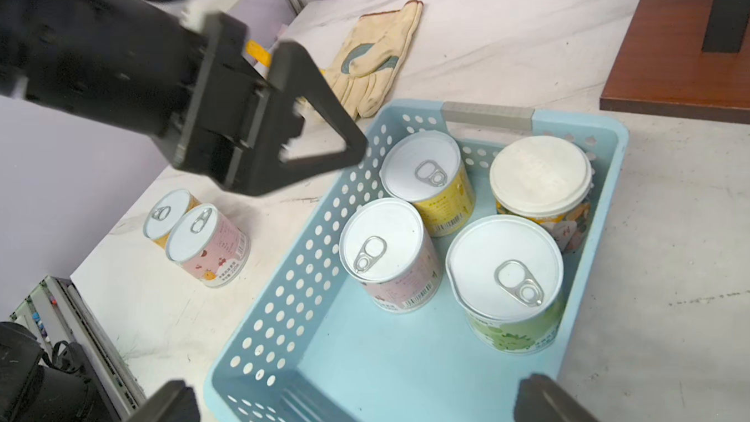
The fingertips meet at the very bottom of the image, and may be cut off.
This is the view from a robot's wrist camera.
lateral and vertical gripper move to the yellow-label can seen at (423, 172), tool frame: Right by 6 cm, then down by 5 cm.
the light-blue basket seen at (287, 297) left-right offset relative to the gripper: Left by 6 cm.
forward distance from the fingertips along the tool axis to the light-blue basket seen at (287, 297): 19 cm.
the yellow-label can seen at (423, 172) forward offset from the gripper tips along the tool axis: 24 cm.
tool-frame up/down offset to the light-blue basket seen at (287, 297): Down by 14 cm.
